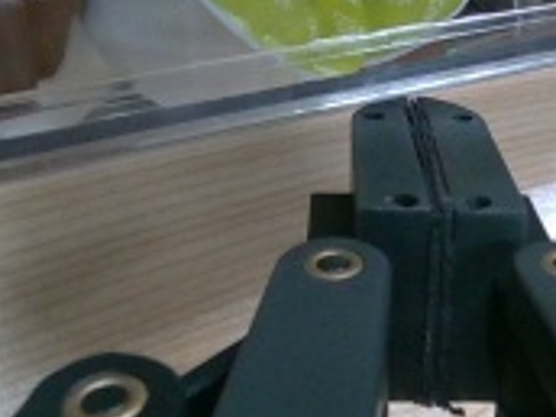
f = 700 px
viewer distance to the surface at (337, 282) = 7.6 centimetres.
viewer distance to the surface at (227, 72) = 9.9 centimetres.
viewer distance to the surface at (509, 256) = 8.5 centimetres.
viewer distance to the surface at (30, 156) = 8.6 centimetres.
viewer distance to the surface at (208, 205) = 17.2 centimetres.
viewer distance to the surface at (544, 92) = 20.5 centimetres.
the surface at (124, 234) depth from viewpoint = 16.6 centimetres.
